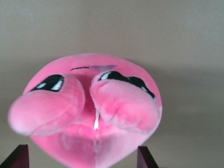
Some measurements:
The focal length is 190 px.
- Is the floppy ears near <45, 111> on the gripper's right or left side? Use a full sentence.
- In this image, the floppy ears near <45, 111> sits on the gripper's left.
